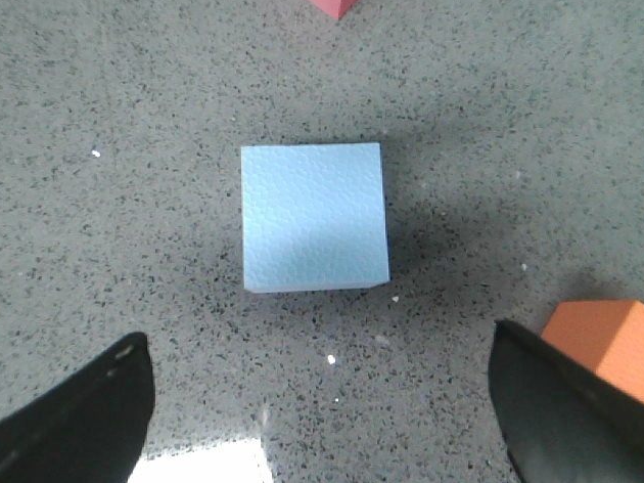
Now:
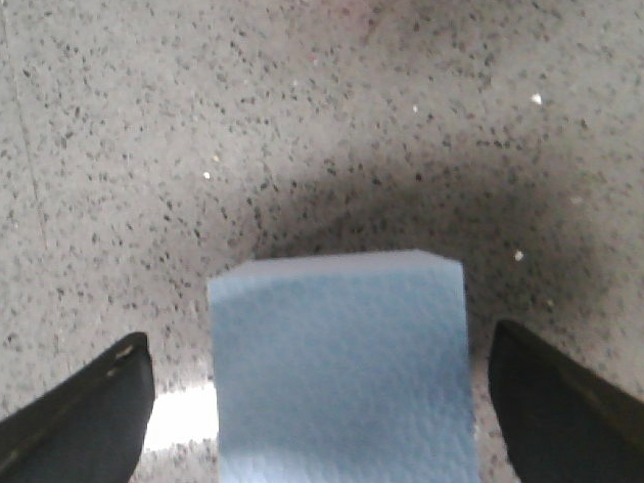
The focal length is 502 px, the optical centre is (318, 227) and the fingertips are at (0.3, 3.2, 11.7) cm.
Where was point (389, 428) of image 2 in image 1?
[339, 226]
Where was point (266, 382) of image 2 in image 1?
[271, 201]
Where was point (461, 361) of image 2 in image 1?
[379, 194]
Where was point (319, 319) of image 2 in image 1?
[301, 169]
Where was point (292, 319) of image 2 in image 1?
[286, 169]
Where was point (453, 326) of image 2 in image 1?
[373, 176]
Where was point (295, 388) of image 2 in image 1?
[287, 204]
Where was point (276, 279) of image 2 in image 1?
[278, 149]
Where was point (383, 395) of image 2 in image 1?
[336, 209]
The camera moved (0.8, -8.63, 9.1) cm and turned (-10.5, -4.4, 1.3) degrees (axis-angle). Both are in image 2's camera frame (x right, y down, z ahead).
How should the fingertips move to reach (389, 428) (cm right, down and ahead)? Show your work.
Same point in image 1: (339, 226)
Lens distortion: small
Without the rotation = (339, 226) rotated by (10.5, 4.4, -1.3) degrees = (378, 132)
Disparity in y = 132 - 428 = -296 px
Pixels from centre = 132 - 227 = -95 px
Depth = (focal length × move down - pixels from centre × move ahead) / disparity = (502 × (-8.63) - (-95) × 9.1) / (-296) = (-4332.26 - (-864.5)) / (-296) = -3467.76 / (-296) = 11.7 cm
Right of the camera = (x - centre x) × depth / focal length = (389 - 318) × 11.7 / 502 = 1.7 cm
Down from the camera = (y - centre y) × depth / focal length = (428 - 227) × 11.7 / 502 = 4.7 cm
From the fingertips = (right, down, depth) - fingertips = (1.7, 4.7, 11.7) - (0.3, 3.2, 11.7) = (1.4, 1.5, 0.0) cm
Between the fingers? maybe
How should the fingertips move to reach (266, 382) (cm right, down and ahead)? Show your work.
Same point in image 1: (271, 201)
Lens distortion: small
Without the rotation = (271, 201) rotated by (10.5, 4.4, -1.3) degrees = (307, 108)
Disparity in y = 108 - 382 = -274 px
Pixels from centre = 108 - 227 = -119 px
Depth = (focal length × move down - pixels from centre × move ahead) / disparity = (502 × (-8.63) - (-119) × 9.1) / (-274) = (-4332.26 - (-1082.9)) / (-274) = -3249.36 / (-274) = 11.9 cm
Right of the camera = (x - centre x) × depth / focal length = (266 - 318) × 11.9 / 502 = -1.2 cm
Down from the camera = (y - centre y) × depth / focal length = (382 - 227) × 11.9 / 502 = 3.7 cm
From the fingertips = (right, down, depth) - fingertips = (-1.2, 3.7, 11.9) - (0.3, 3.2, 11.7) = (-1.5, 0.5, 0.2) cm
Between the fingers? yes
